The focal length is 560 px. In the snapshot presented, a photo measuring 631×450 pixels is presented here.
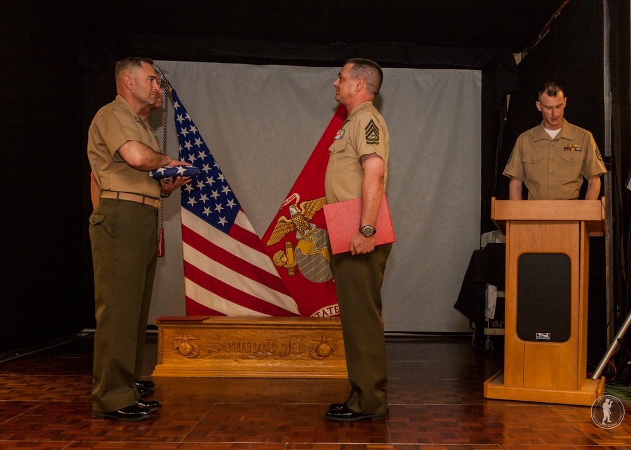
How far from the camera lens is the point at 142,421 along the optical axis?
230cm

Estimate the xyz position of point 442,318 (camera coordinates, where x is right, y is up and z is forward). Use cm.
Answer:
(111, -82, 485)

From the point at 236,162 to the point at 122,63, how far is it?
7.68 ft

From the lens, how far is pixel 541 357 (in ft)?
8.87

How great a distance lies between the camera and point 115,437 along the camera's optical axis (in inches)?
83.0

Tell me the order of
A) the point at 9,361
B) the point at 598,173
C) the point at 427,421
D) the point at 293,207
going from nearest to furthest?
1. the point at 427,421
2. the point at 598,173
3. the point at 9,361
4. the point at 293,207

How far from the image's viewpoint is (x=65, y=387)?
2.91 m

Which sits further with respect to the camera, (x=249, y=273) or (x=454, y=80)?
(x=454, y=80)

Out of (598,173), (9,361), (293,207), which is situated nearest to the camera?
(598,173)

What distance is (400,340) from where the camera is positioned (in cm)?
466

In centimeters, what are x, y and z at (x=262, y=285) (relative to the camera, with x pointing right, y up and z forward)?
(-36, -41, 376)

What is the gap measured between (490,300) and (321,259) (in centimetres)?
129

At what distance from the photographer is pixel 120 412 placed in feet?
7.59

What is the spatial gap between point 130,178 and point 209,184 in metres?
1.49

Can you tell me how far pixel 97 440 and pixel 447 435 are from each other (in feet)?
4.33

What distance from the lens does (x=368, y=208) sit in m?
2.23

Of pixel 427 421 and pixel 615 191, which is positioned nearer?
pixel 427 421

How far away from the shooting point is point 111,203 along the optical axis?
239cm

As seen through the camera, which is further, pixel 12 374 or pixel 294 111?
pixel 294 111

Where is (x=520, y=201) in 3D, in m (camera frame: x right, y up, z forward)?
(1.01, 0.11, 2.72)

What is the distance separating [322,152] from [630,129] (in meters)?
2.25

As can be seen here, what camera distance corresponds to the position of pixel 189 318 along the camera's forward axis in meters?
3.34

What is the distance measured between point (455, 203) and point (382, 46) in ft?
4.88
